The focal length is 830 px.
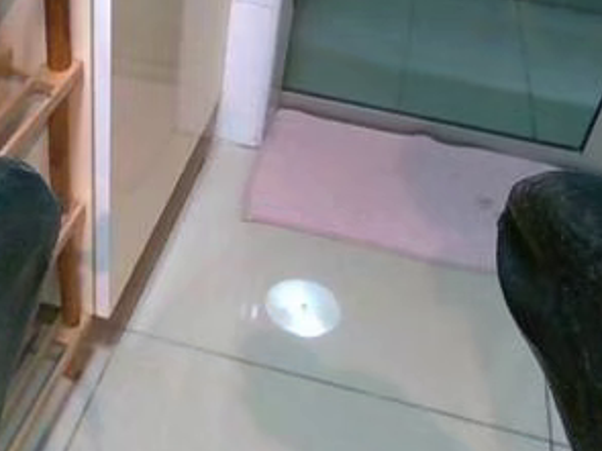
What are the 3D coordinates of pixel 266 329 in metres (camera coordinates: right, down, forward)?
(-0.050, 0.135, 1.107)

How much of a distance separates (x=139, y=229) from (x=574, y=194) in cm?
95.4

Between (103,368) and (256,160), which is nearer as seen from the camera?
(103,368)

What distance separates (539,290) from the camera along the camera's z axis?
3.80 inches

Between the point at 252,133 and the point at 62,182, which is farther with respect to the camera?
the point at 252,133

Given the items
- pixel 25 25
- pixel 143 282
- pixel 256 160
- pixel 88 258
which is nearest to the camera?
pixel 25 25

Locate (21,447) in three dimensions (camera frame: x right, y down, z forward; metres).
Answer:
(-0.315, 0.249, 0.922)

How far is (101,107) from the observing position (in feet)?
2.616

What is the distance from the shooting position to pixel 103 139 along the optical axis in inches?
32.41

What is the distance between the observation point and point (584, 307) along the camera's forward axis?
87 mm

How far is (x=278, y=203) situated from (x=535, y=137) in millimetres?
516

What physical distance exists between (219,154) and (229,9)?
260 millimetres

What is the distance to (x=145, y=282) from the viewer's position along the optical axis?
1130 mm

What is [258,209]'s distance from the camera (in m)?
1.282

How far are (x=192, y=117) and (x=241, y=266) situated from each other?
223 millimetres

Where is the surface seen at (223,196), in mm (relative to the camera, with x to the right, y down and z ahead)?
(-125, -46, 1287)

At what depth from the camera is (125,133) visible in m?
0.873

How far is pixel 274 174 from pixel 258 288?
0.257 m

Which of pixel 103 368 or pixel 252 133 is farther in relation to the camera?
pixel 252 133

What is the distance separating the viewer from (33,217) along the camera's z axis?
9.1cm

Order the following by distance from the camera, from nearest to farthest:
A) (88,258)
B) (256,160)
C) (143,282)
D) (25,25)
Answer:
(25,25) < (88,258) < (143,282) < (256,160)

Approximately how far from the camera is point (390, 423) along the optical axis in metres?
1.039
